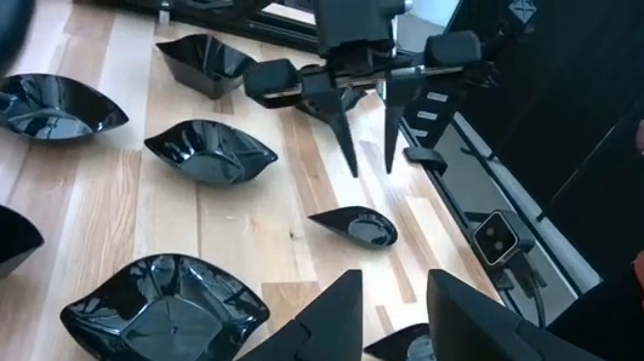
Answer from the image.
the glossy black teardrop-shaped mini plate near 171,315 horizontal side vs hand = left
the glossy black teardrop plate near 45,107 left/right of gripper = left
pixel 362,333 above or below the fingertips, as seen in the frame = below
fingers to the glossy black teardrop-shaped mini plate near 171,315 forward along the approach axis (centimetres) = 10.9
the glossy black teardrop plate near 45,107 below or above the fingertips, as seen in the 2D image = above
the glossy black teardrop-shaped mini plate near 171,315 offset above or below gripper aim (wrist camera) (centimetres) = down by 8.1
